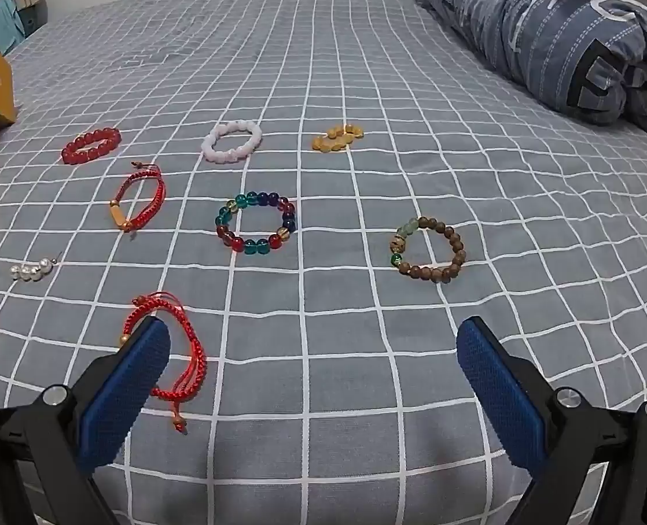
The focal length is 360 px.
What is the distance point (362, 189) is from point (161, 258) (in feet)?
0.581

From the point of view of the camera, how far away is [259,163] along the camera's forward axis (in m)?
0.325

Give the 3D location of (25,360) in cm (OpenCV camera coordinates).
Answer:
(-20.0, 7.4, 17.2)

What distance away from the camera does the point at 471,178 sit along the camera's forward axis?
12.58 inches

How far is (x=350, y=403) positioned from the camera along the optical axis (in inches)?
7.17

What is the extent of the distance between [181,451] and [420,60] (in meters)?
0.703

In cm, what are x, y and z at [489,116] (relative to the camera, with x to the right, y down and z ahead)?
(22.4, -18.9, 41.0)

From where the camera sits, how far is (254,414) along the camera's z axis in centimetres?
17.6

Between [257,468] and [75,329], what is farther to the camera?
[75,329]

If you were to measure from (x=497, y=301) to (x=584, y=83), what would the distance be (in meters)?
0.415

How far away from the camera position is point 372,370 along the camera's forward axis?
0.645 ft

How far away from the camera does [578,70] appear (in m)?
0.368

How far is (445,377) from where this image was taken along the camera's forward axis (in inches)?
7.59

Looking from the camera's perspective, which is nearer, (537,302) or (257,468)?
(257,468)

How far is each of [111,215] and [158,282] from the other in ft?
0.317

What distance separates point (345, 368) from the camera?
0.649 feet

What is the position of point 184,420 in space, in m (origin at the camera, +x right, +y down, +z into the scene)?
(-0.074, 0.087, 0.169)

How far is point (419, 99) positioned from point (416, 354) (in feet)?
1.244

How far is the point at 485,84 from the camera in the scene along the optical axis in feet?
1.745

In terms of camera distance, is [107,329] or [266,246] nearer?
[107,329]

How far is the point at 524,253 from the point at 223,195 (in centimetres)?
25.7

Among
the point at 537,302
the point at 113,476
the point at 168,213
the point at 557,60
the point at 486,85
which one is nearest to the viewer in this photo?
the point at 113,476

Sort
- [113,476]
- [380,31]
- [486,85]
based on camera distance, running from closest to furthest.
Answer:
[113,476]
[486,85]
[380,31]
